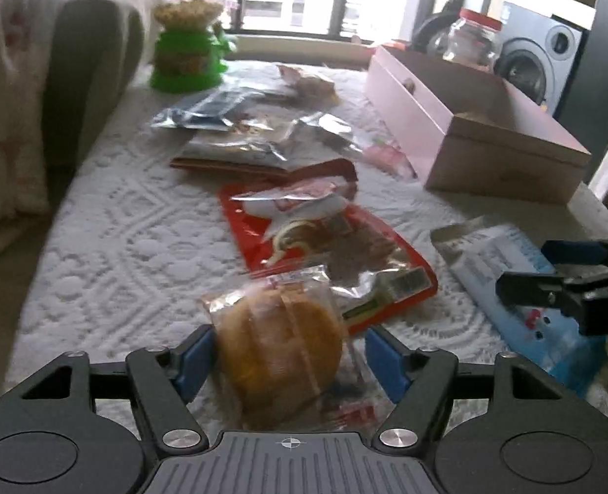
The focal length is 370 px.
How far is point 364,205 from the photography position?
0.855 feet

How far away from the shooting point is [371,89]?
0.40 meters

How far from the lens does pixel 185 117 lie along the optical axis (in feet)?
0.90

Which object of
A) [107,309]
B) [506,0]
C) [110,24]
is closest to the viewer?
[107,309]

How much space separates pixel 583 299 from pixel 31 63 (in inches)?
18.53

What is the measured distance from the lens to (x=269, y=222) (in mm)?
222

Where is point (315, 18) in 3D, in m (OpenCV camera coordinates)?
(0.093, -1.605, 2.236)

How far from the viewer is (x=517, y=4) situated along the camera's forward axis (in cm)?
144.6

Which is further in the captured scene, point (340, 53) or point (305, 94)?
point (340, 53)

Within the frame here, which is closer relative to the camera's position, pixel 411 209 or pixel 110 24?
pixel 411 209

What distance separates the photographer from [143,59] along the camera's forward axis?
1.198ft

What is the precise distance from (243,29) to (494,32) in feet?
7.14

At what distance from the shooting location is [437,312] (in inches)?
7.88

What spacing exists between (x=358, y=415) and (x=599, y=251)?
0.22 metres

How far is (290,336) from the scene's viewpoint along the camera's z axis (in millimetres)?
133

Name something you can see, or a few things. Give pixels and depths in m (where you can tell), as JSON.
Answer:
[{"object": "clear wrapper", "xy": [278, 351]}, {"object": "white lace tablecloth", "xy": [130, 237]}, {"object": "red snack packet", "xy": [337, 242], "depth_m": 0.209}, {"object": "bag", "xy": [485, 257], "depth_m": 0.234}, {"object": "green candy dispenser", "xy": [187, 49], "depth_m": 0.341}, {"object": "red-lidded jar", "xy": [471, 35], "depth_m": 0.415}]

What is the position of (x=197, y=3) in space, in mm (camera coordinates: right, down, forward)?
(-111, -258, 315)

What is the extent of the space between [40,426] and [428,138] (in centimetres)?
30.8
